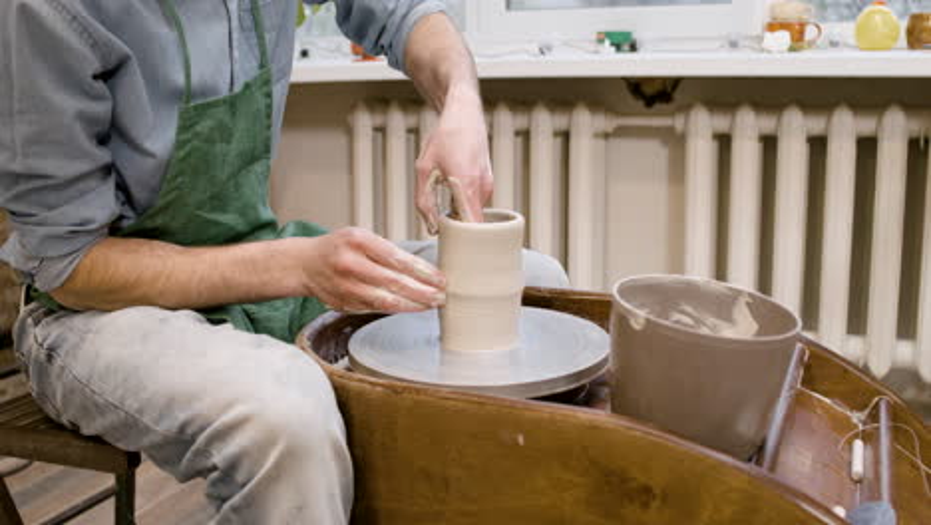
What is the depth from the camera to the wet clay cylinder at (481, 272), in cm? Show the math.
Edge pixels: (485, 209), (484, 351)
Physical size across the line of sight ~ 13.2 cm
Size in pixels = sqrt((485 - 484)**2 + (351 - 209)**2) = 142 px
Focal length ~ 920 px
Depth = focal length * physical size / size in pixels = 920 * 13.2 / 142 = 85.5 cm
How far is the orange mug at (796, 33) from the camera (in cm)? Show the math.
Edge pixels: (764, 31), (821, 31)
Physical size across the line of sight ~ 11.2 cm
Size in pixels = 821 - 764 = 57 px
Depth = focal length * physical size / size in pixels = 920 * 11.2 / 57 = 180.8 cm
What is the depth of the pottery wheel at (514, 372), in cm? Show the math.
Edge pixels: (347, 352), (608, 352)
Physical size across the line of sight ~ 24.3 cm
Size in pixels = 608 - 347 = 261 px
Depth = focal length * physical size / size in pixels = 920 * 24.3 / 261 = 85.7 cm
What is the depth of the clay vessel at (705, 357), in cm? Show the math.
Edge pixels: (609, 322), (782, 386)
Physical size across the line of sight ~ 14.4 cm
Size in pixels = sqrt((782 - 609)**2 + (386 - 322)**2) = 184 px
Depth = focal length * physical size / size in pixels = 920 * 14.4 / 184 = 72.0 cm
